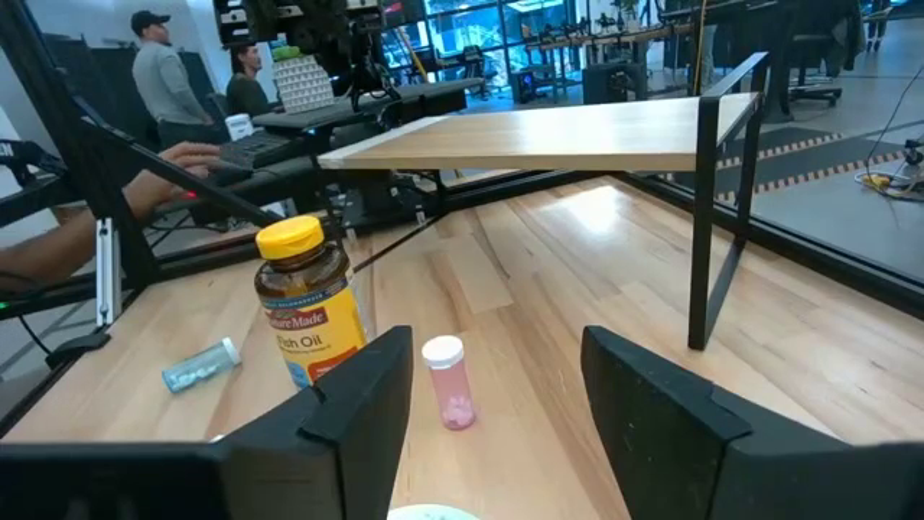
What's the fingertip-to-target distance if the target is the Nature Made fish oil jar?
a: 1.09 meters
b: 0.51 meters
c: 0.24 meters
c: 0.24 meters
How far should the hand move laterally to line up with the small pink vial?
0.02 meters to the left
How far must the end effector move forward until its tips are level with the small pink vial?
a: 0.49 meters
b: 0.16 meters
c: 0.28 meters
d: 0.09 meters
b: 0.16 meters
